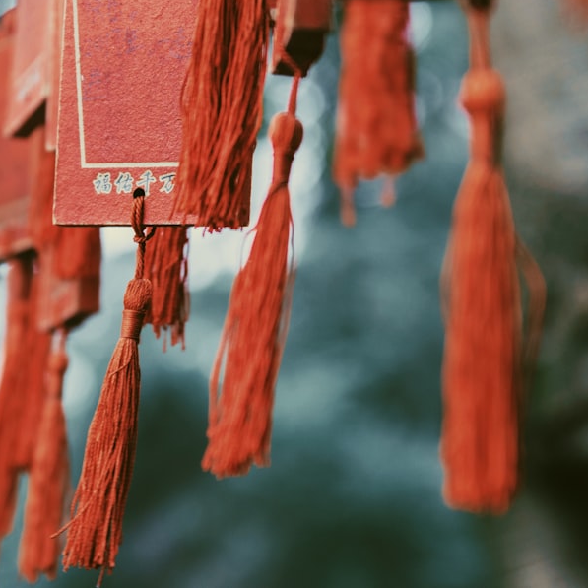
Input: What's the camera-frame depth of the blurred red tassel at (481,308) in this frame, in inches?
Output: 18.9 inches
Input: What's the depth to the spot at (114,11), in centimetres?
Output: 50.0 centimetres
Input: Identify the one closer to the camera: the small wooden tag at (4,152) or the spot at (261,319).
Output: the spot at (261,319)
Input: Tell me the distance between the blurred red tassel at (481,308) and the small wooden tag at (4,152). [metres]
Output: 0.218 metres
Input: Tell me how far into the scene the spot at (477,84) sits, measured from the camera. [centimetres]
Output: 49.2 centimetres
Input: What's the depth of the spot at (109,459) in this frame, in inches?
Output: 18.9 inches
